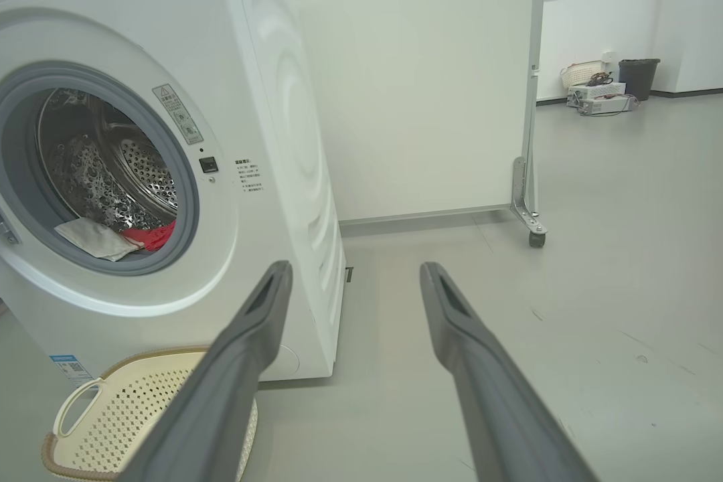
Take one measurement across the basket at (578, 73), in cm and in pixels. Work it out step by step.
Actual span ≈ 33.4 cm
Opposite edges: (561, 78), (604, 66)
Span in pixels = √((604 - 561)² + (78 - 66)²) = 45 px
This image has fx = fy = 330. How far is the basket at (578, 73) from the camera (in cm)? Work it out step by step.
Distance = focal length · actual span / span in pixels = 330 · 33.4 / 45 = 244.9 cm
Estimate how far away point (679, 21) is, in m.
2.104
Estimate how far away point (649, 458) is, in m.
0.407
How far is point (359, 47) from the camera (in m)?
0.860
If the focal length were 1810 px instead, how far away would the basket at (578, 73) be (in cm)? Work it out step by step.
Distance = focal length · actual span / span in pixels = 1810 · 33.4 / 45 = 1343.4 cm
